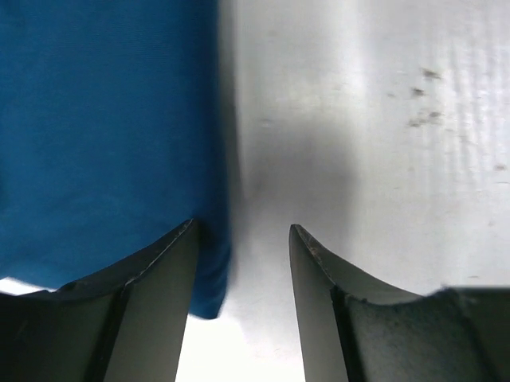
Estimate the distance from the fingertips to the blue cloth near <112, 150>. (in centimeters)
8.4

